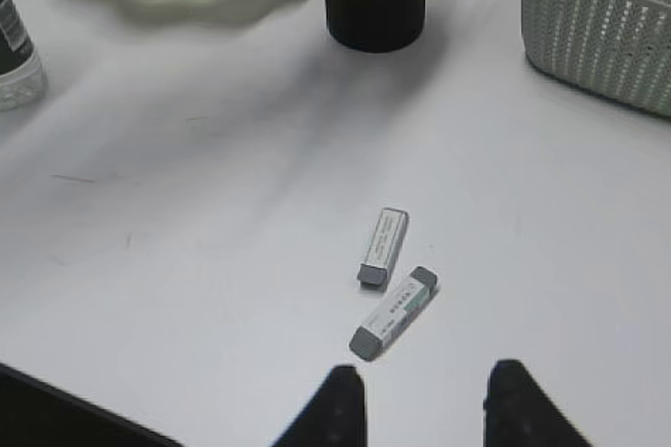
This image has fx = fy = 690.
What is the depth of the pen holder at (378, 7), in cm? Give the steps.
Physical size ≈ 7.0 cm
Edges: (327, 7), (424, 7)
Size in pixels = 424 − 327 = 97 px
Distance from the camera = focal length × physical size / size in pixels = 690 × 7.0 / 97 = 49.8 cm
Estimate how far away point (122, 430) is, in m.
0.333
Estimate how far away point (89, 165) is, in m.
0.428
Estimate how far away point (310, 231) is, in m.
0.409
